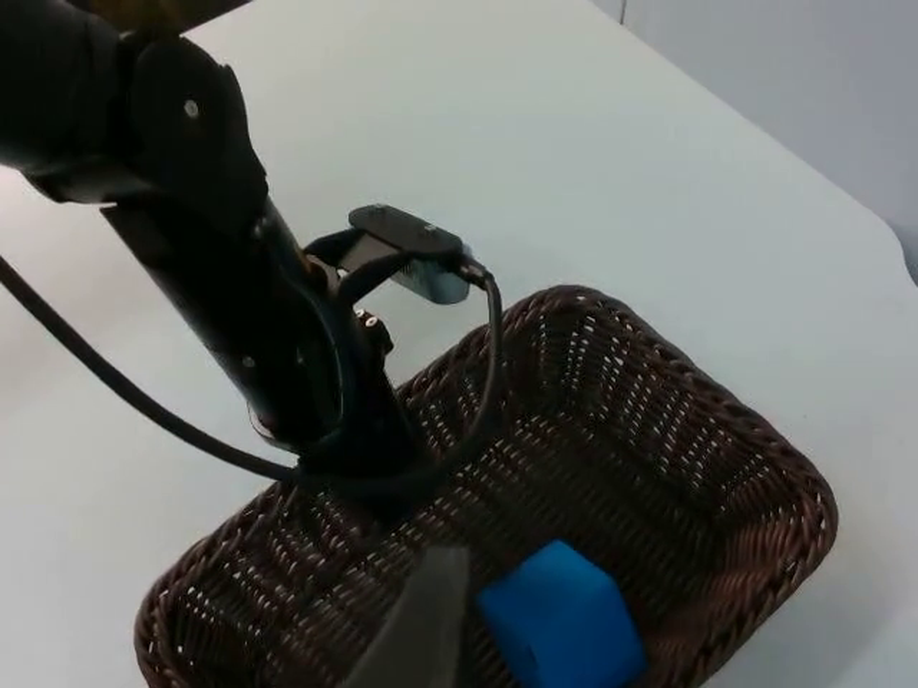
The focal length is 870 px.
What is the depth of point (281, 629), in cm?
44.6
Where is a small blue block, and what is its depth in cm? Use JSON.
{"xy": [560, 619], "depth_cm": 39.5}
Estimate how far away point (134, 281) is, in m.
0.581
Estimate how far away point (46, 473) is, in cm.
51.0
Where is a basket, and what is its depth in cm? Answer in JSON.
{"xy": [626, 457], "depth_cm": 49.7}
